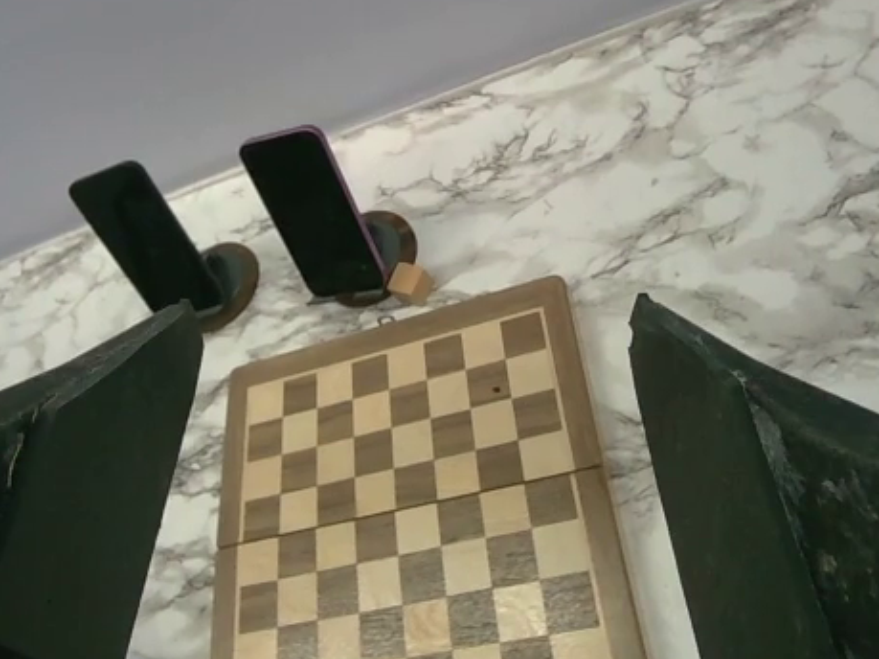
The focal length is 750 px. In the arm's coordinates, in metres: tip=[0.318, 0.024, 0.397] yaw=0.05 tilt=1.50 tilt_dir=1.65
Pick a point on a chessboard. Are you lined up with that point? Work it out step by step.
Chessboard: at (422, 504)
Spot straight below the gripper: (684, 603)
Error right in the image ~ -0.157 m
Error up in the image ~ 0.068 m
Image right, in the arm's axes = (cos(yaw), sin(yaw)) = (cos(0.05), sin(0.05)) = (0.999, 0.050)
Image up, in the arm's axes = (-sin(yaw), cos(yaw)) = (-0.050, 0.999)
Move = error right * image right + error up * image up = -0.157 * (0.999, 0.050) + 0.068 * (-0.050, 0.999) = (-0.160, 0.060) m
Target = tip + move = (0.318, 0.024) + (-0.160, 0.060) = (0.158, 0.084) m
Distance to move = sqrt((-0.160)**2 + 0.060**2) = 0.171 m
Lined up (within 0.02 m)? 0.171 >= 0.02, so no
